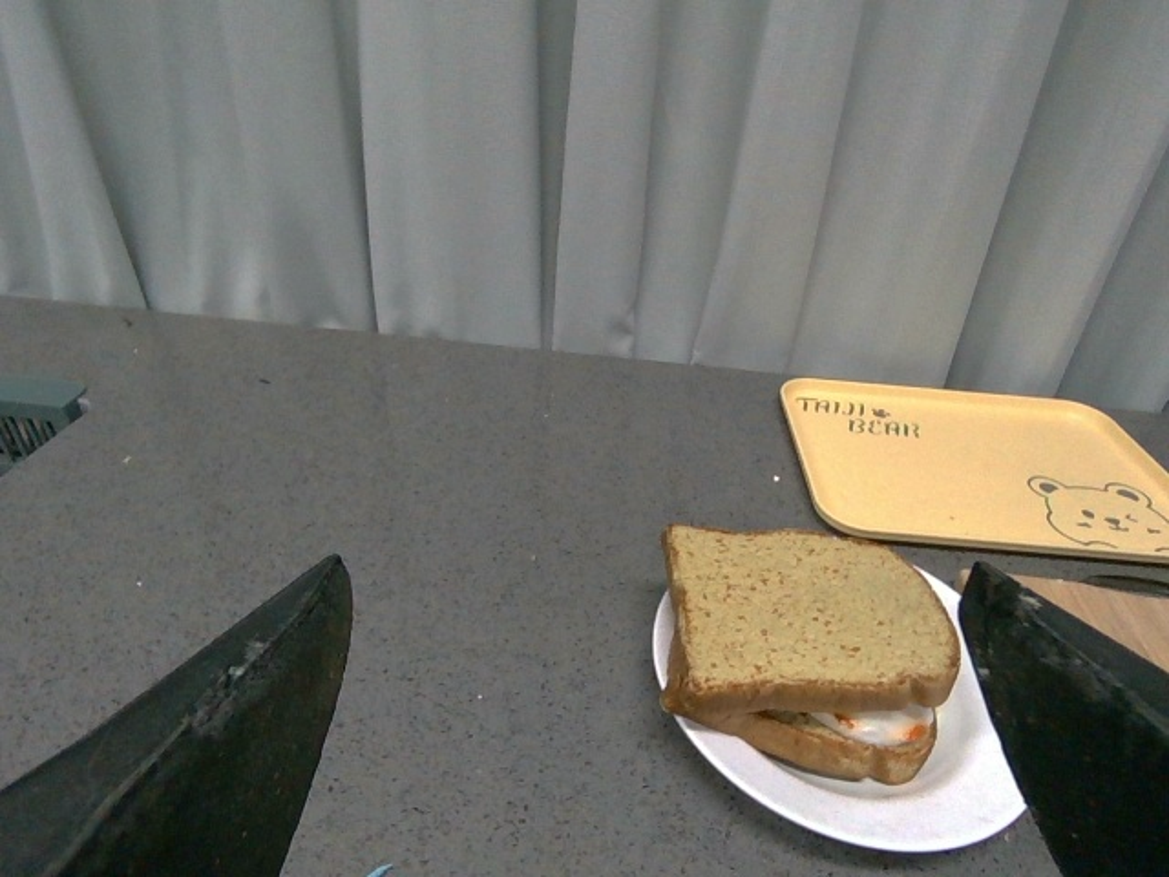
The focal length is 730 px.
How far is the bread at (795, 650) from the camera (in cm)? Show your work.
True size ≈ 13.5 cm
Endpoints: (674, 637), (957, 669)
Apparent size = √((957 − 674)² + (669 − 637)²) = 285 px
Distance from the camera = focal length × true size / apparent size = 730 × 13.5 / 285 = 34.6 cm
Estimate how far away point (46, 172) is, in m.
0.697
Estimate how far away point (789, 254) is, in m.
0.662
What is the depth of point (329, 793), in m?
0.340
